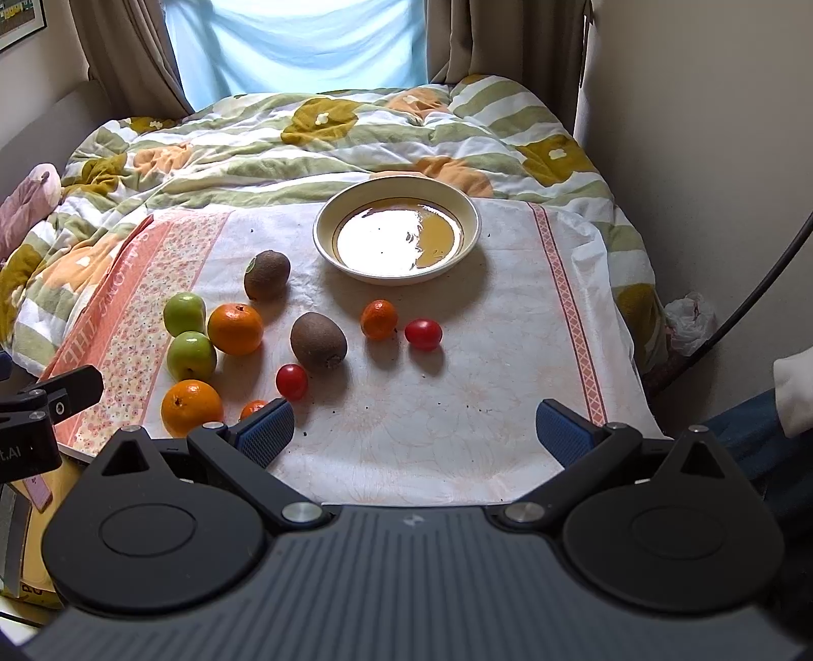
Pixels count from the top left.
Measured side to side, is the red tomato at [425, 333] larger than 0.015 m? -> Yes
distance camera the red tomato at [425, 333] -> The red tomato at [425, 333] sits 0.348 m from the camera.
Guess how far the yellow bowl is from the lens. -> The yellow bowl is at a depth of 0.493 m.
